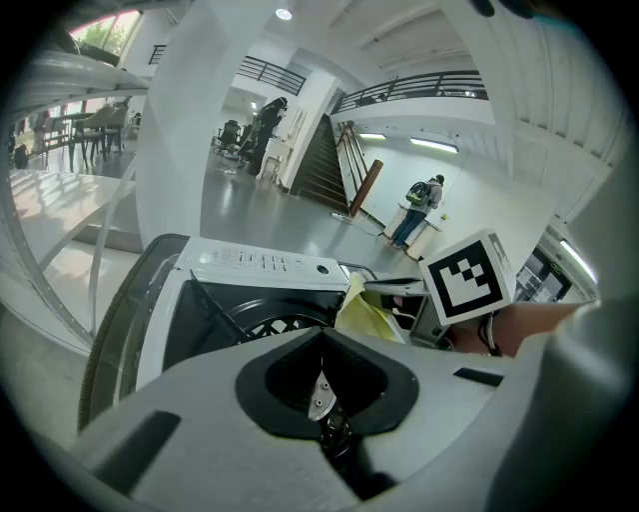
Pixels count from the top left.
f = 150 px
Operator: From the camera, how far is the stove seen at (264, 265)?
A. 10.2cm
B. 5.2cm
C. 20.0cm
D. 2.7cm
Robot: C
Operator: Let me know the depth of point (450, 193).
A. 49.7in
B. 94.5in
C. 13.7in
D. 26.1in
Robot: B
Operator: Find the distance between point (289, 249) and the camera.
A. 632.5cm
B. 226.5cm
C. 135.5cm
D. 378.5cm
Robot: C
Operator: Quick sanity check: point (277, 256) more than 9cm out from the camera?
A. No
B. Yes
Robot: B
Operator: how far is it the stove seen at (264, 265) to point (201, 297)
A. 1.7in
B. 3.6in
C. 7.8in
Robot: B
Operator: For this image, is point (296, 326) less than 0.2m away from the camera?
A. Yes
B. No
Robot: A
